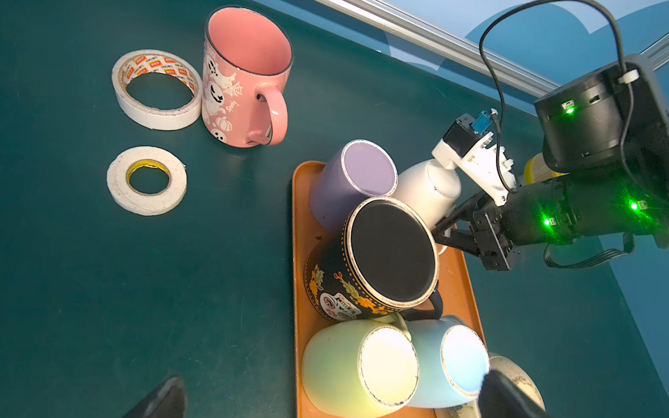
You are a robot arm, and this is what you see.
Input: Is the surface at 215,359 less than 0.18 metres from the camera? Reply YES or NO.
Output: NO
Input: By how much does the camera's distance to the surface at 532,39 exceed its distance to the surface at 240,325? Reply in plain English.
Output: I'd say 0.324 metres.
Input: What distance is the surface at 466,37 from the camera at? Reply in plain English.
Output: Around 0.606 metres.
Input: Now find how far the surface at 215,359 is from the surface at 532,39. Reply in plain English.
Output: I get 0.780 metres.
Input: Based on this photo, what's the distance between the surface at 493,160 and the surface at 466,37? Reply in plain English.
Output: roughly 0.440 metres
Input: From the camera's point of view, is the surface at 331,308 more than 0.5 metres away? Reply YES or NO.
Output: NO
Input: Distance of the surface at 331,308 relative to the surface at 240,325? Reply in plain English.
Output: roughly 0.093 metres
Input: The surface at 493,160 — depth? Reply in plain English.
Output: Around 0.290 metres.
